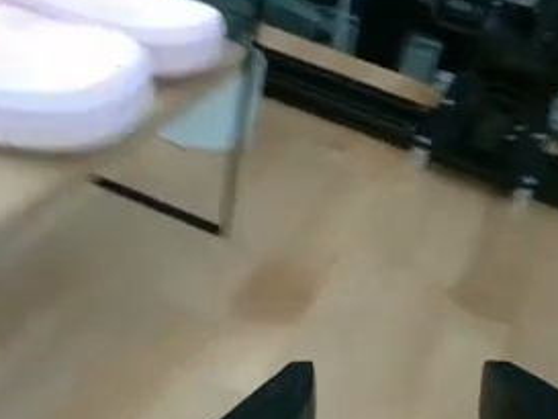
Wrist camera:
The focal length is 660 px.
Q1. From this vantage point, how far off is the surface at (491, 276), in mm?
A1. 539 mm

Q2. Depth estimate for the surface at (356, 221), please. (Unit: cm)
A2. 57.0 cm

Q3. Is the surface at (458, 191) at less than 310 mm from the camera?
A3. No

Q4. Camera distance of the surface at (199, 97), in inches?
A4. 15.3 in

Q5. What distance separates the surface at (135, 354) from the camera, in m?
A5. 0.408 m

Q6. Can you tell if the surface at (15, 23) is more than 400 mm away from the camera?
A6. No

